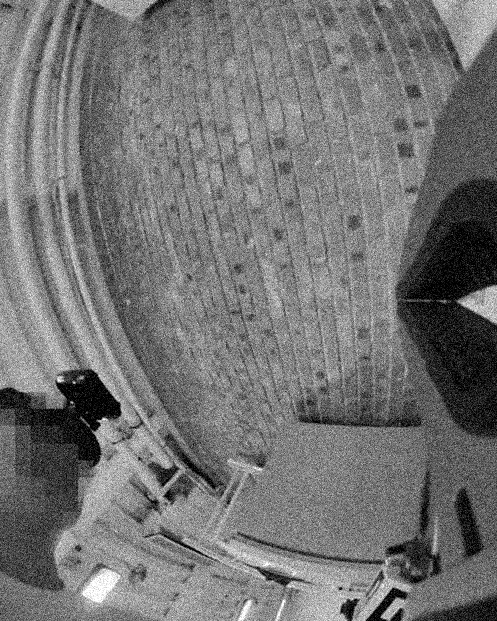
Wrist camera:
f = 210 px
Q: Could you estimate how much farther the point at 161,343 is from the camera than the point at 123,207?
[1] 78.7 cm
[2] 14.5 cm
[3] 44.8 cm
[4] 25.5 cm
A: 4
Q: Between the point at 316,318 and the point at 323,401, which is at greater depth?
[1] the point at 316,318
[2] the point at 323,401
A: 2
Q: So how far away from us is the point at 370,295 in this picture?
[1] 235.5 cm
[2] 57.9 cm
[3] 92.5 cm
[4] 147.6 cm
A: 2
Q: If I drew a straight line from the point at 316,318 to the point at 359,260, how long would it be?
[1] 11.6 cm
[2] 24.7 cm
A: 2
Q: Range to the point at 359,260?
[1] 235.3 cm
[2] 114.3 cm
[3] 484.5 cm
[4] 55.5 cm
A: 4
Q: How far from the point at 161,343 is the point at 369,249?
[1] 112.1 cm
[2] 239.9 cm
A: 1
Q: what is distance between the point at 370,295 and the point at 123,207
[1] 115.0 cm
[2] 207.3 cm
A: 1
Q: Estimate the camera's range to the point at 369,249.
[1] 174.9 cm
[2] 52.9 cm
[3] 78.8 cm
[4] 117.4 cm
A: 2
